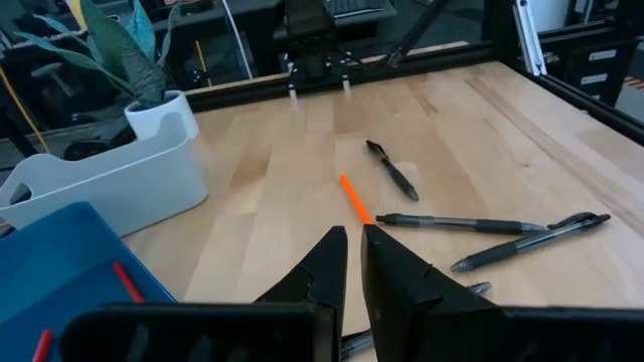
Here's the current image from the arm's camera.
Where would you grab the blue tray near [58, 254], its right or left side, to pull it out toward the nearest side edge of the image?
left
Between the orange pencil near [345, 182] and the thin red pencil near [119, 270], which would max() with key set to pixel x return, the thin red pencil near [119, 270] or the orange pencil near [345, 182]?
the orange pencil
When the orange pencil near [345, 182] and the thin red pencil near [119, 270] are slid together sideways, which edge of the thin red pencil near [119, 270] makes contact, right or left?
right
